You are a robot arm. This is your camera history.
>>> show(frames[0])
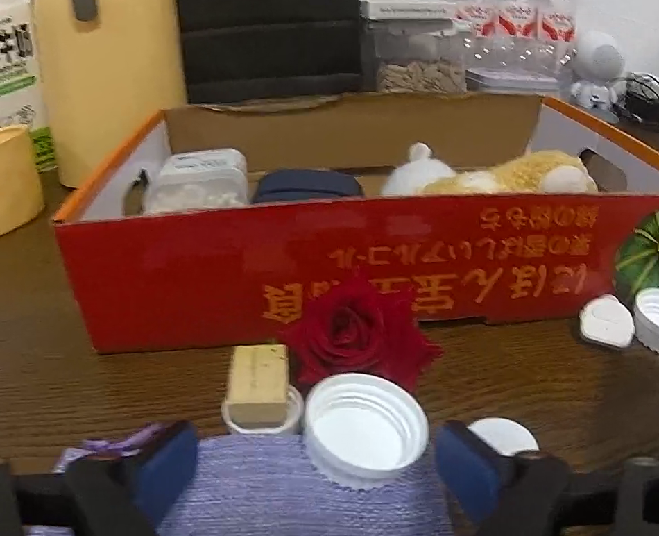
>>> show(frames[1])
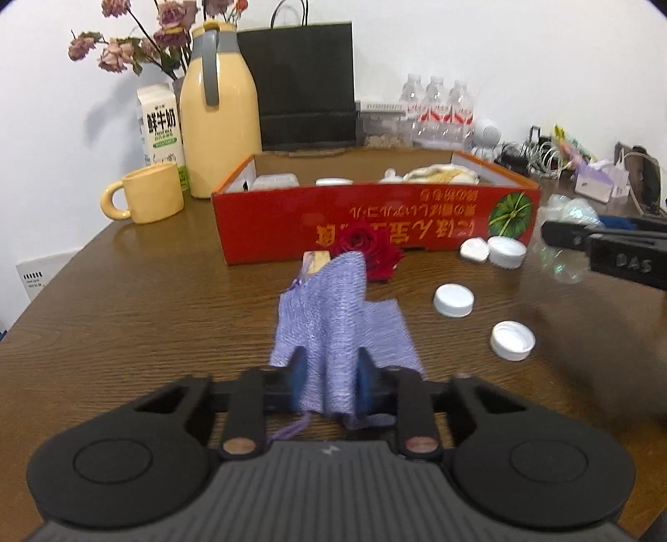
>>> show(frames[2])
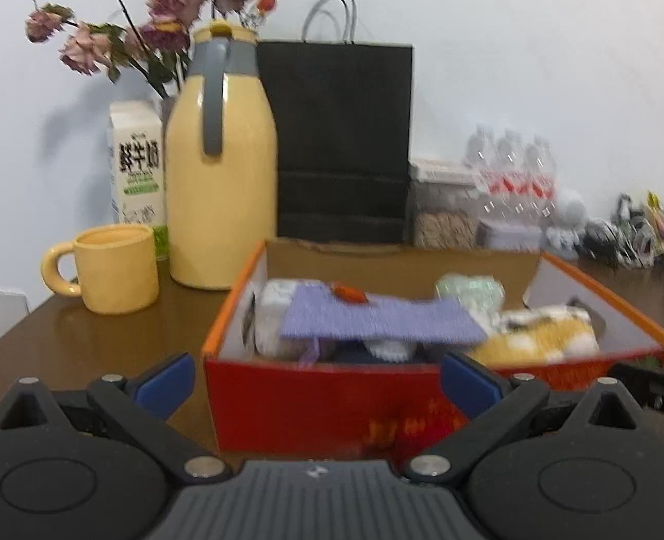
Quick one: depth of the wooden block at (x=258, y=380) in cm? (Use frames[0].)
18.3 centimeters
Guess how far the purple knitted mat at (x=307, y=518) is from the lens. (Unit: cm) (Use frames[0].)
14.3 centimeters
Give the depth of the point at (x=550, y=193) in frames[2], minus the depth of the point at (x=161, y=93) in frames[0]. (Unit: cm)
19.5 centimeters
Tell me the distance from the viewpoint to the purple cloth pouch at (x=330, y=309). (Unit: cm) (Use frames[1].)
15.8 centimeters
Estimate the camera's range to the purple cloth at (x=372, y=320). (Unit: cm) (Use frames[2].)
27.2 centimeters
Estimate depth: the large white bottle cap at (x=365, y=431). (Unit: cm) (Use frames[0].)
15.8 centimeters
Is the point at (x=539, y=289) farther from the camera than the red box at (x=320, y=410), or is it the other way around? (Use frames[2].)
The point at (x=539, y=289)
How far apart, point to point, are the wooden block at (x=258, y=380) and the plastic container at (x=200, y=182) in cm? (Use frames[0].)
17.0 centimeters
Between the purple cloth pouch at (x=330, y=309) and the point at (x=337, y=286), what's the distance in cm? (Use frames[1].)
1.4 centimeters
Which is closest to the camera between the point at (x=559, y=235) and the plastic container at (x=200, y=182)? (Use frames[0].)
The point at (x=559, y=235)
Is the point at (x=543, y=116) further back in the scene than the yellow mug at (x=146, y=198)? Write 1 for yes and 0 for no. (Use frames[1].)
1
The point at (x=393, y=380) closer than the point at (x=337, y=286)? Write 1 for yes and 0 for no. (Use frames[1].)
1
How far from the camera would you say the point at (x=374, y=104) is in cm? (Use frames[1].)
52.4 centimeters
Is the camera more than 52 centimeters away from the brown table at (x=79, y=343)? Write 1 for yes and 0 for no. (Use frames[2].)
0
